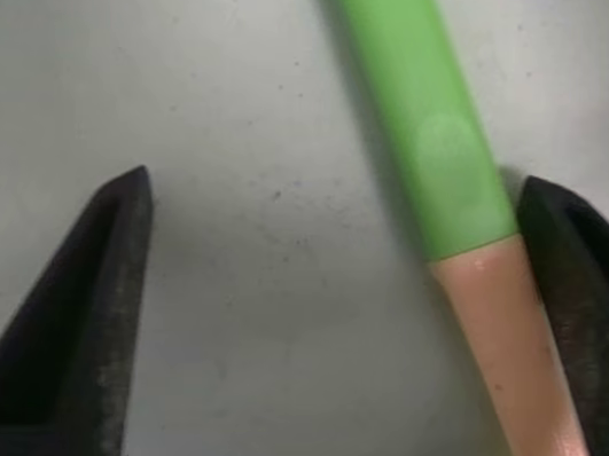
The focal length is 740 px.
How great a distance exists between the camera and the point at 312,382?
13.1 centimetres

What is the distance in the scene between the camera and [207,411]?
0.427ft

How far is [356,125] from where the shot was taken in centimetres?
12.9

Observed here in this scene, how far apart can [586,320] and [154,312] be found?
0.231ft

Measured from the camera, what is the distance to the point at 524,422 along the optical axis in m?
0.125

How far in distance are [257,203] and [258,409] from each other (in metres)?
0.036

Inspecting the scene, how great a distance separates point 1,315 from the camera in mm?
129

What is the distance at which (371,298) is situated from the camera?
0.130m

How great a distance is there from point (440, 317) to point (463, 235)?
0.018m

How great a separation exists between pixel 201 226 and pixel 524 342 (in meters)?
0.058

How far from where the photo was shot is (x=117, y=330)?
0.099 metres

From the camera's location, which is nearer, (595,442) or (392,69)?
(595,442)

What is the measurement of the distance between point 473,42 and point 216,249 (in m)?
0.057

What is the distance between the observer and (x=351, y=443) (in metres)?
0.131

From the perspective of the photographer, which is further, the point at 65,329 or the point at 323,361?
the point at 323,361

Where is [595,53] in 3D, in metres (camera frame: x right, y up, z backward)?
(0.050, 0.030, -0.130)

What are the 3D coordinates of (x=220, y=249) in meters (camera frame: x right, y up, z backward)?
(-0.015, -0.004, -0.129)

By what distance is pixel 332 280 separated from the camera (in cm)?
13.0

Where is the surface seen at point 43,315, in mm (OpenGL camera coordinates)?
(-33, -11, -92)

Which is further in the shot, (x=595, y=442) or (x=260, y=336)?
(x=260, y=336)
